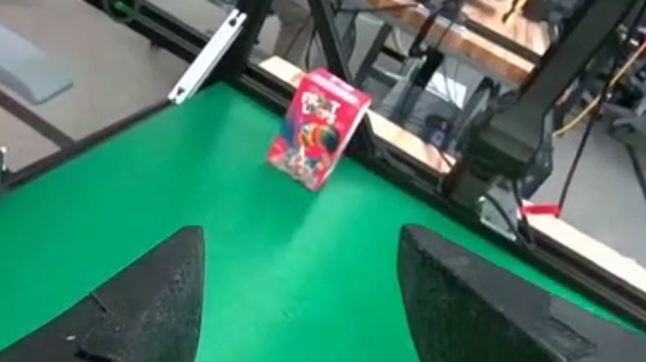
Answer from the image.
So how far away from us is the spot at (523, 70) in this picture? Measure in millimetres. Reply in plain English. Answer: Relative to the camera, the spot at (523, 70) sits at a depth of 1685 millimetres.
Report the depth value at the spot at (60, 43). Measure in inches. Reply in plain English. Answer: In camera coordinates, the spot at (60, 43) has a depth of 94 inches.
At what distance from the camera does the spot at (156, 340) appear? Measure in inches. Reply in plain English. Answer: In this image, the depth of the spot at (156, 340) is roughly 3 inches.
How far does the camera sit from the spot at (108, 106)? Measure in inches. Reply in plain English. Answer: Measured from the camera, the spot at (108, 106) is 86 inches away.
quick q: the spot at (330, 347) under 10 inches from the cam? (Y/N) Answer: N
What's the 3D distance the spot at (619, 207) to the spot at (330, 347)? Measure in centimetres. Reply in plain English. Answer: The vector from the spot at (619, 207) to the spot at (330, 347) has a length of 355 centimetres.
